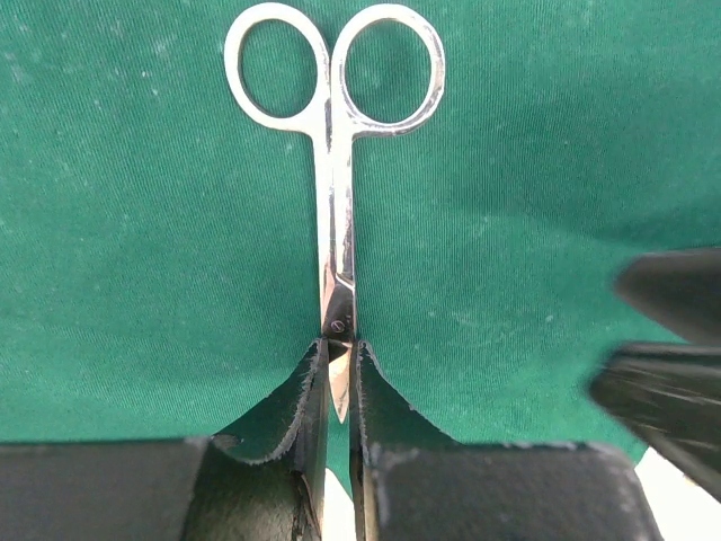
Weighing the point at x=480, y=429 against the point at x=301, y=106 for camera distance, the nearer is the point at x=301, y=106.
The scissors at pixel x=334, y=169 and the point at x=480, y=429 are 4.9 inches apart.
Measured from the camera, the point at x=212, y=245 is 5.0 inches away.
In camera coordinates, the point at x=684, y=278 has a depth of 4.6 inches.
